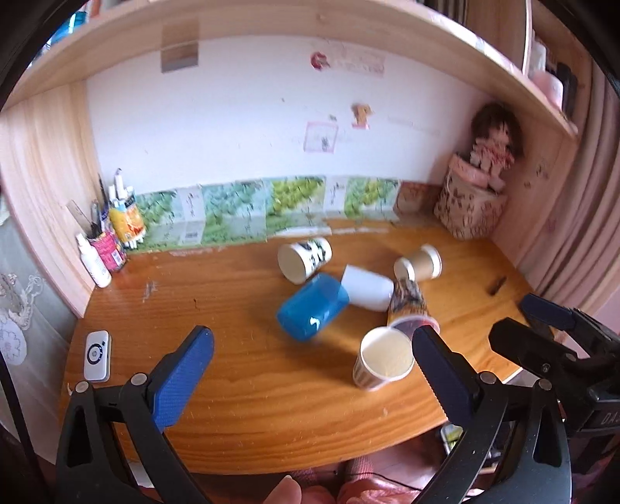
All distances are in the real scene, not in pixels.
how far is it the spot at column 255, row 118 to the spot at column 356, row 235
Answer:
360 millimetres.
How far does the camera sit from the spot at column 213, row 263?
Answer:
466 millimetres.
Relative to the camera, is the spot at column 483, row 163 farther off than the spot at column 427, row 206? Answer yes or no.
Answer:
No.
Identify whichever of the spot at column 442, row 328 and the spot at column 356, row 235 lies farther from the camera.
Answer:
The spot at column 356, row 235.
